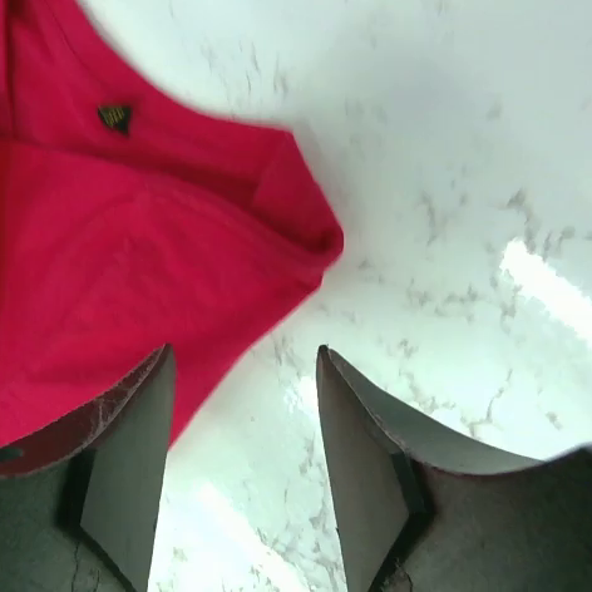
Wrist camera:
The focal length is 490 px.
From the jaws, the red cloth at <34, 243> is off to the left as seen in the photo.
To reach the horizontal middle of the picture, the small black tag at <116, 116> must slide right.
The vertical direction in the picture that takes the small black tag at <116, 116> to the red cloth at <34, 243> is down.
